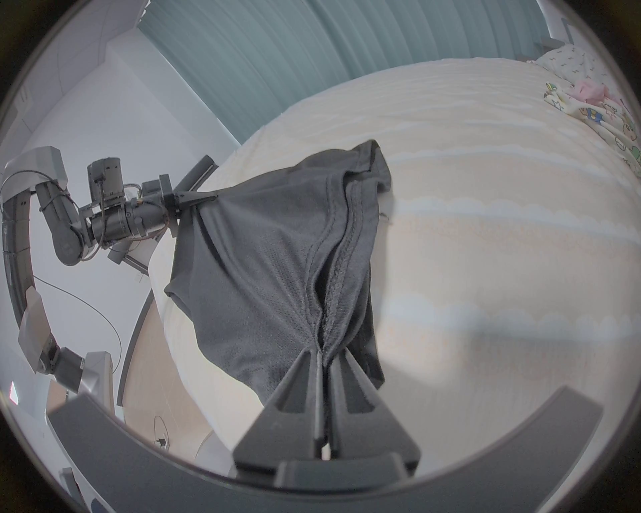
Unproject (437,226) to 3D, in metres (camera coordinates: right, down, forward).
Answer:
(0.077, -0.020, 0.100)

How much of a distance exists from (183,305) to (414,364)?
0.246 metres

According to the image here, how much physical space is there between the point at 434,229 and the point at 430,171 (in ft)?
0.211

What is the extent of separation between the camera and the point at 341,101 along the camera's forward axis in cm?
41.9

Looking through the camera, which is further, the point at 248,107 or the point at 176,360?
the point at 248,107

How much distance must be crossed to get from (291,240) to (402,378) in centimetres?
11.6

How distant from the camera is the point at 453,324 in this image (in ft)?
0.226

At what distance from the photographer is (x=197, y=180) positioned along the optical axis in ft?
5.561

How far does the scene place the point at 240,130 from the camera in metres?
1.759

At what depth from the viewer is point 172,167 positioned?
1.628m

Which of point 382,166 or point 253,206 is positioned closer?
point 382,166

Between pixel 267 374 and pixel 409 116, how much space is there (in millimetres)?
336

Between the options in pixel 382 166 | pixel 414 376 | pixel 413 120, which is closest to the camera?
pixel 414 376

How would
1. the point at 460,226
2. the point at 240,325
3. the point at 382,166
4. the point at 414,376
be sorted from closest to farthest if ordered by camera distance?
1. the point at 414,376
2. the point at 460,226
3. the point at 240,325
4. the point at 382,166

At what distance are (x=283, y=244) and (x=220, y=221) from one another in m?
0.119

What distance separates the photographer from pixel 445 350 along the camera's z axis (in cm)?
6.4

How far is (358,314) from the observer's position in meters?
0.091

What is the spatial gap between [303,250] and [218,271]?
98 millimetres

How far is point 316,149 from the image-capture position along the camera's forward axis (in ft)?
0.847

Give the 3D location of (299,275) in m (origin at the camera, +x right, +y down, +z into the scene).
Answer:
(-0.014, 0.012, 0.115)

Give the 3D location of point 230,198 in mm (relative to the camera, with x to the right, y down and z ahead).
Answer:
(-125, -81, 218)

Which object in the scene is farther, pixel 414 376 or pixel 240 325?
pixel 240 325

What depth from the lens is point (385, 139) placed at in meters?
0.183
